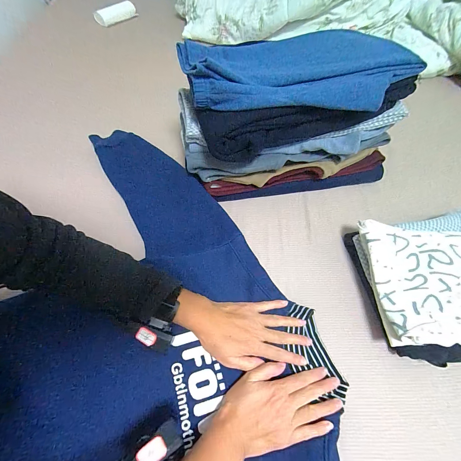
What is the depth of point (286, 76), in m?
0.380
